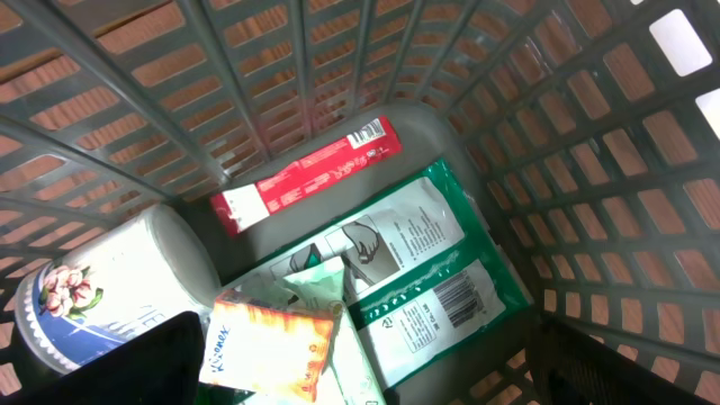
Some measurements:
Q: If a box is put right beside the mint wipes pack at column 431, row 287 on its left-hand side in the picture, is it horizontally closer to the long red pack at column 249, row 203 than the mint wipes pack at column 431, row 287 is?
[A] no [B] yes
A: B
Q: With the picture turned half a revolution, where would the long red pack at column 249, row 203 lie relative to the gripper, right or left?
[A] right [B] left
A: A
